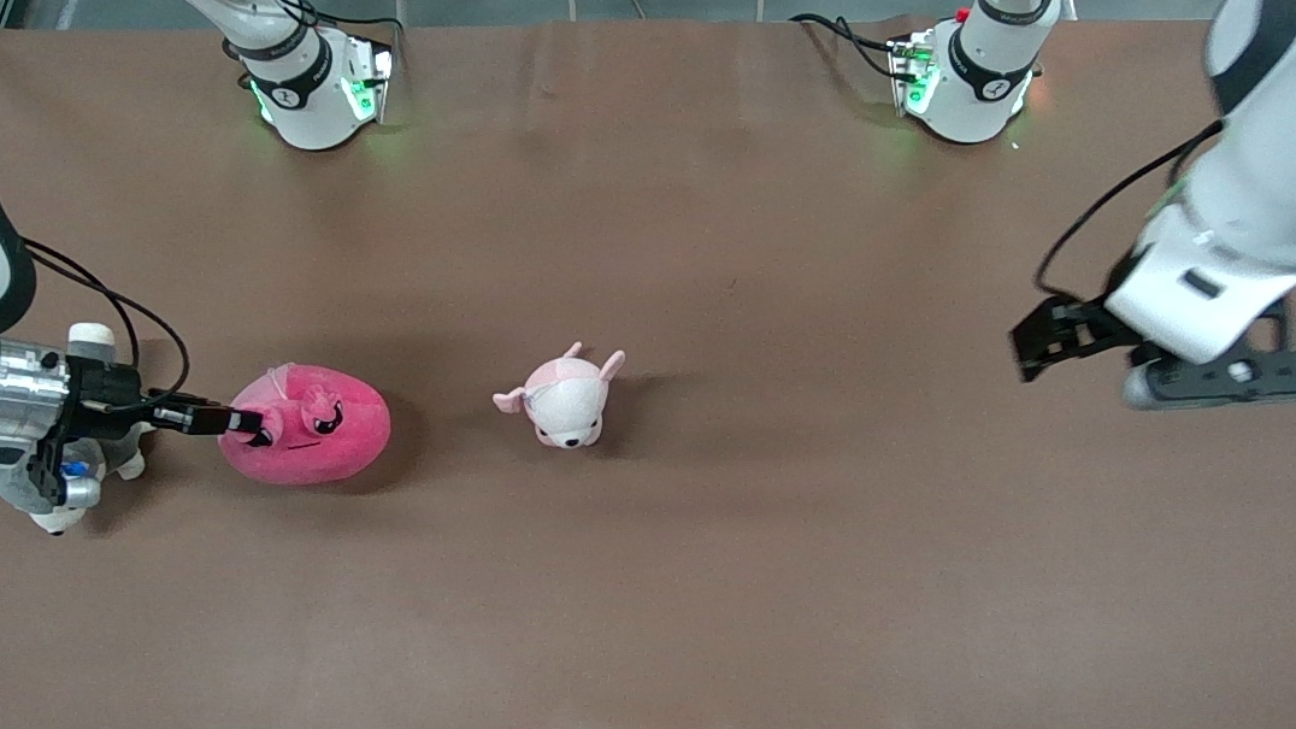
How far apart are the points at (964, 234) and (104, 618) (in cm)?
132.3
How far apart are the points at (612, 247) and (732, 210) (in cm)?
19.9
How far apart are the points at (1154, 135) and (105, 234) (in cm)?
167.7
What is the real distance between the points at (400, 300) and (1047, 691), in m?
1.027
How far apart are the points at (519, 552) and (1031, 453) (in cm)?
71.5
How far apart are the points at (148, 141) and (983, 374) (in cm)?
136.6
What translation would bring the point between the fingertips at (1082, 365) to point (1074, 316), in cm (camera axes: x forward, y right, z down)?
-9.4, -5.8, -3.2
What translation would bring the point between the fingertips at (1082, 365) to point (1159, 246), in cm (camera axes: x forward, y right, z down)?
-19.2, -6.3, -6.4
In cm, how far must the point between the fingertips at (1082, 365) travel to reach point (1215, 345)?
21.4
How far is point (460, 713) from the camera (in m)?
0.994
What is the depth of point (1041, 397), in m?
1.125
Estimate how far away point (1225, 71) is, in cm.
43.1
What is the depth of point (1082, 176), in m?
1.256
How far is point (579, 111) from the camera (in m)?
1.302
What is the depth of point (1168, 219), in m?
0.462
